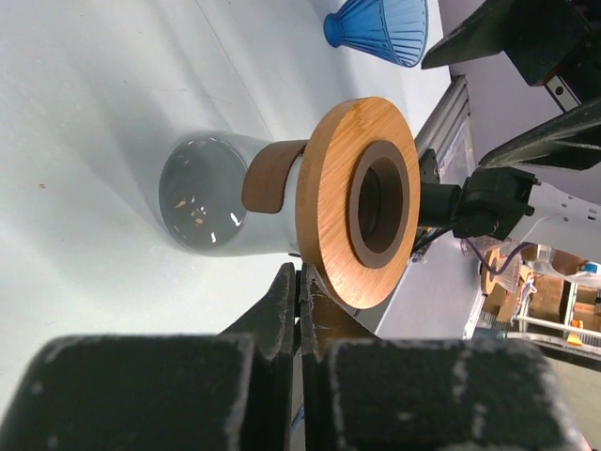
Could you tell me how far apart point (22, 101) and point (297, 222) really are?
15.2 centimeters
What's the extra depth of point (265, 118) beyond point (409, 175)?
10.4 centimeters
Tell me the distance between the camera and point (297, 222).
15.6 centimeters
distance camera point (24, 167)
18.4 centimeters
does point (581, 54) sit further than 46 centimeters away from the lens
No
Is it point (506, 250) or point (22, 101) that's farther from the camera?
Point (506, 250)
